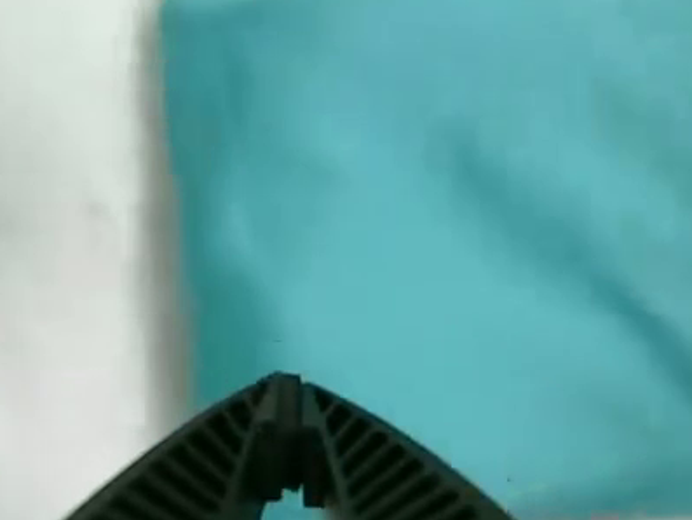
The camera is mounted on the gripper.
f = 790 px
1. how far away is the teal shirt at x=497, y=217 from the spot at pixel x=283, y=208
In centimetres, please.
Roughly 5.8 cm
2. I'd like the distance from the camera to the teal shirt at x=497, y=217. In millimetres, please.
Roughly 215 mm
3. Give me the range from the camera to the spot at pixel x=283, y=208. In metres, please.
Roughly 0.209 m
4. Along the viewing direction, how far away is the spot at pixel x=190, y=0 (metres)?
Roughly 0.212 m
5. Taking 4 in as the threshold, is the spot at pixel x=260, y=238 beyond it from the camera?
Yes
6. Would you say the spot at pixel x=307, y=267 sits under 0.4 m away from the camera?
Yes
